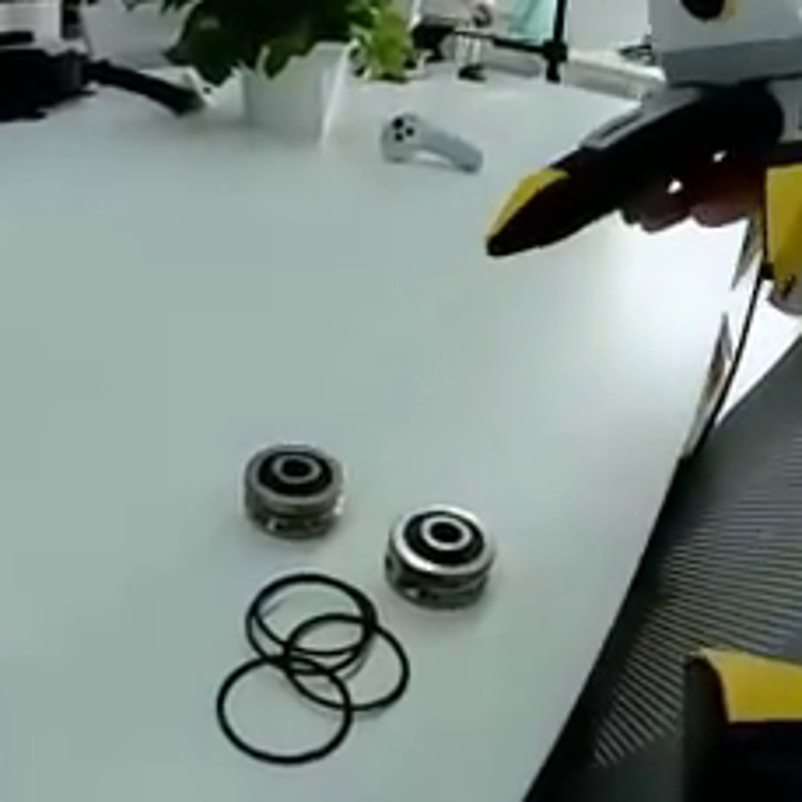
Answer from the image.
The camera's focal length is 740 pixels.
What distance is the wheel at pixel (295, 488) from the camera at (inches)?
11.5 inches.
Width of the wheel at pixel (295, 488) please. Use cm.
4.0 centimeters.
